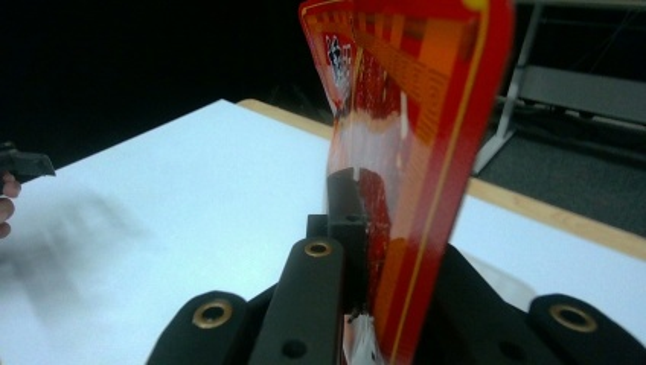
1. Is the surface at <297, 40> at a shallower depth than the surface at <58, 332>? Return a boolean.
False
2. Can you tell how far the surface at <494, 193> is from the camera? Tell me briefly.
48.5 cm from the camera.
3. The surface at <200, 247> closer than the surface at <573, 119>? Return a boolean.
True
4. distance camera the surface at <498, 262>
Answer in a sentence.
The camera is 37.3 cm from the surface at <498, 262>.
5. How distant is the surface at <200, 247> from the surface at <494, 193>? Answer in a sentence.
They're about 41.8 cm apart.
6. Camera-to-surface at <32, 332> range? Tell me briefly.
Close to 34.4 cm.
